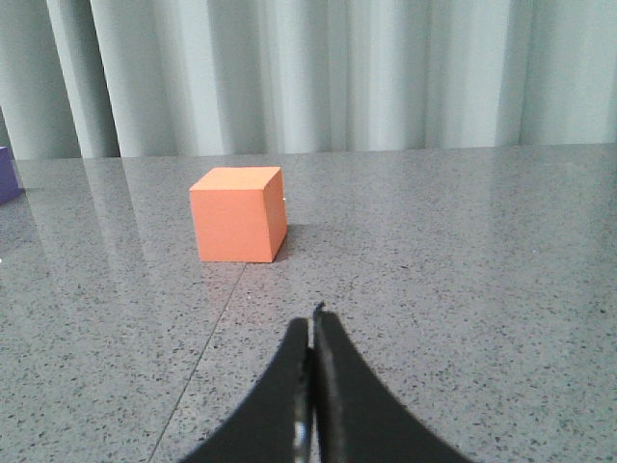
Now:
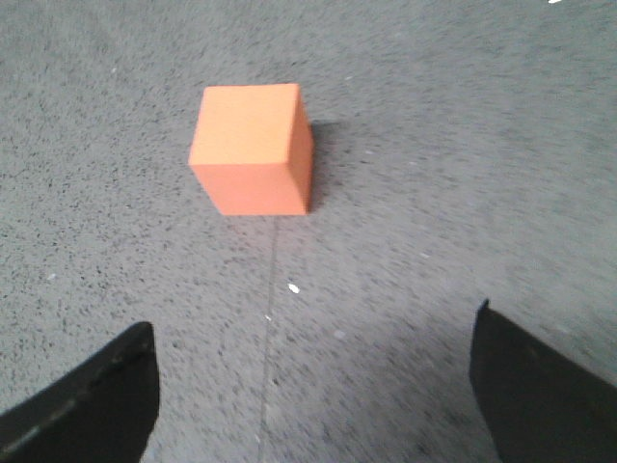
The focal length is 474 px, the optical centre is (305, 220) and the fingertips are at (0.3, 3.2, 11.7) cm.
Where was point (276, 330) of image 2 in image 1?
[226, 318]
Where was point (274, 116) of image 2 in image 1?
[260, 176]
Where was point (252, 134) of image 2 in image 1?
[242, 181]
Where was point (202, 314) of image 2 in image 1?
[161, 309]
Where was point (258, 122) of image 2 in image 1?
[248, 178]
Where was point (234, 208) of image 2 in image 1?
[213, 251]
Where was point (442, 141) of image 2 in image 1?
[389, 234]
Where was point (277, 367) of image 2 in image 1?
[219, 338]
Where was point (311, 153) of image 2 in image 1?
[284, 233]
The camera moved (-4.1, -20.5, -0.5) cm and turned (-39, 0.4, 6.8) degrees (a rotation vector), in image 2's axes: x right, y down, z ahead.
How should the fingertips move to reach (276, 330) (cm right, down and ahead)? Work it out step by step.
Same point in image 1: (226, 318)
Lens distortion: small
Corrected for the turn = (226, 318) rotated by (39, -0.4, -6.8) degrees = (207, -13)
Shift in y = -13 - 330 = -343 px
Pixels from centre = -13 - 220 = -233 px
Depth = (focal length · move down - pixels from centre · move ahead) / shift = (474 · (-20.5) - (-233) · (-0.5)) / (-343) = (-9717 - 116.5) / (-343) = -9833.5 / (-343) = 28.7 cm
Right of the camera = (x - centre x) · depth / focal length = (276 - 305) · 28.7 / 474 = -1.8 cm
Down from the camera = (y - centre y) · depth / focal length = (330 - 220) · 28.7 / 474 = 6.7 cm
Offset = (right, down, depth) - fingertips = (-1.8, 6.7, 28.7) - (0.3, 3.2, 11.7) = (-2.1, 3.5, 17.0) cm
If I closed now, would that point be between the fingertips? no
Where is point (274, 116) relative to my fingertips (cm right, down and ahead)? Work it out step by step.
Same point in image 1: (260, 176)
Lens distortion: small
Corrected for the turn = (260, 176) rotated by (39, -0.4, -6.8) degrees = (207, -232)
Shift in y = -232 - 116 = -348 px
Pixels from centre = -232 - 220 = -452 px
Depth = (focal length · move down - pixels from centre · move ahead) / shift = (474 · (-20.5) - (-452) · (-0.5)) / (-348) = (-9717 - 226) / (-348) = -9943 / (-348) = 28.6 cm
Right of the camera = (x - centre x) · depth / focal length = (274 - 305) · 28.6 / 474 = -1.9 cm
Down from the camera = (y - centre y) · depth / focal length = (116 - 220) · 28.6 / 474 = -6.3 cm
Offset = (right, down, depth) - fingertips = (-1.9, -6.3, 28.6) - (0.3, 3.2, 11.7) = (-2.2, -9.5, 16.9) cm
If I closed now, would that point be between the fingertips? no
